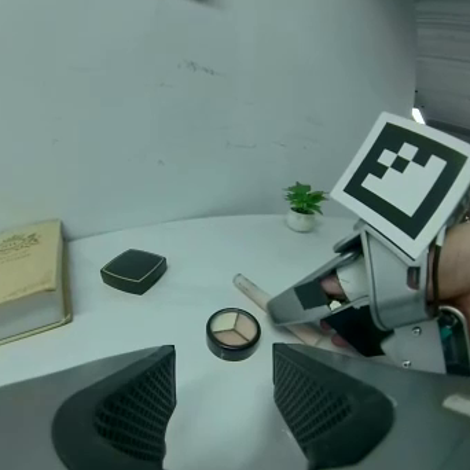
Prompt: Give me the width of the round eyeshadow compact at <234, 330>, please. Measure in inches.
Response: 1.9 inches

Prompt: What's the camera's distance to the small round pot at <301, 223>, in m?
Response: 0.417 metres

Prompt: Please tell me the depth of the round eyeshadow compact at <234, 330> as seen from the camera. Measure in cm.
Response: 17.9 centimetres

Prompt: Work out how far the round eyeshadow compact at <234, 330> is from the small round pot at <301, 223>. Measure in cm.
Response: 30.8 centimetres

